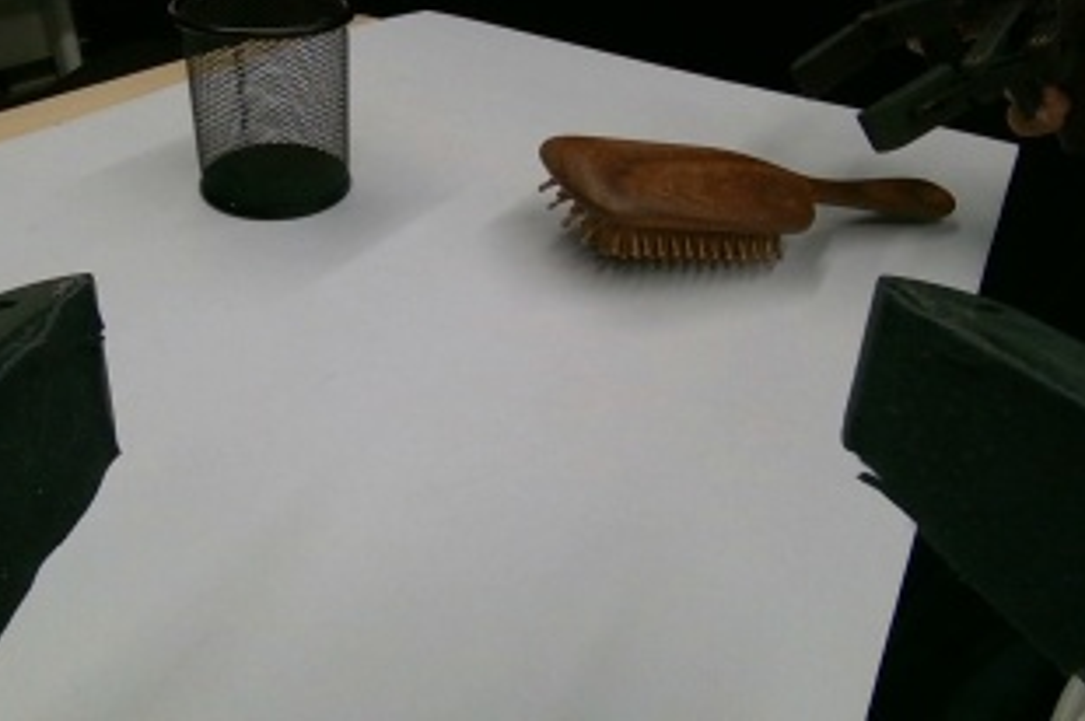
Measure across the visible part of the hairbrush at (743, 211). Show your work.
Real size ≈ 5.1 cm
Edge pixels: (740, 263), (748, 158)
Size in pixels = √((748 - 740)² + (263 - 158)²) = 105 px
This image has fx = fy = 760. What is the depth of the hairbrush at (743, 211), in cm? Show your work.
Distance = focal length · real size / size in pixels = 760 · 5.1 / 105 = 36.9 cm
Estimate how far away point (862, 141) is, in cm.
52.7
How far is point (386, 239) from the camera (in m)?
0.383
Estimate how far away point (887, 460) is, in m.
0.086
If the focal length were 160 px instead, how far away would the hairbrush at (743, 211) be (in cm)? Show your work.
Distance = focal length · real size / size in pixels = 160 · 5.1 / 105 = 7.8 cm
